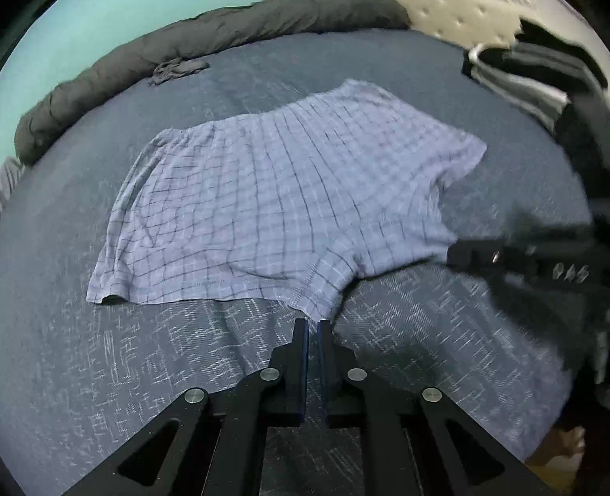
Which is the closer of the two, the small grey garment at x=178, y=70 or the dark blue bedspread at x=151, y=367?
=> It's the dark blue bedspread.
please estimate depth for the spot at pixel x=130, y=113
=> It's 0.387 meters away.
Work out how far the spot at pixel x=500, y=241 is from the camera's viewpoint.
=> Somewhere near 0.126 meters.
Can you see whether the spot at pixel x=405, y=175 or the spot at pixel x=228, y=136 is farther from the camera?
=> Farther: the spot at pixel x=228, y=136
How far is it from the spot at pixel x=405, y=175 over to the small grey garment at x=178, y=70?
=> My estimate is 0.691 meters.
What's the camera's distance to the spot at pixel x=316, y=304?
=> About 0.148 meters from the camera.
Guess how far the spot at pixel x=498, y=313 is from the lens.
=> The depth is 0.131 meters.
